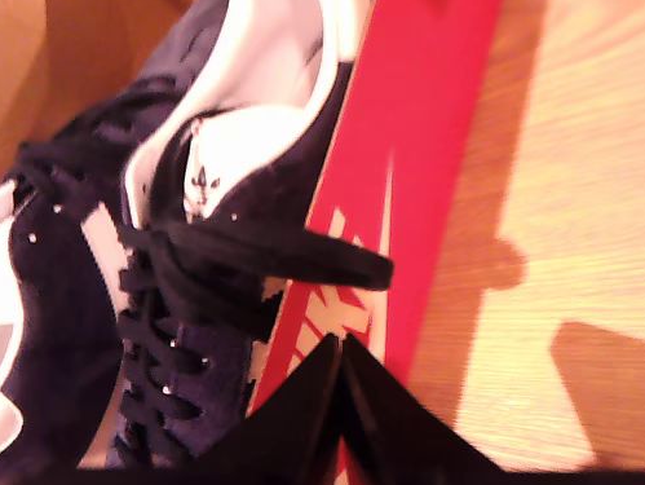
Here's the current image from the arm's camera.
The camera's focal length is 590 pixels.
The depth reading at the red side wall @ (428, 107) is 215 mm.
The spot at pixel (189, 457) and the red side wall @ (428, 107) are 144 mm apart.
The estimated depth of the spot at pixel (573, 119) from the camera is 217 mm.
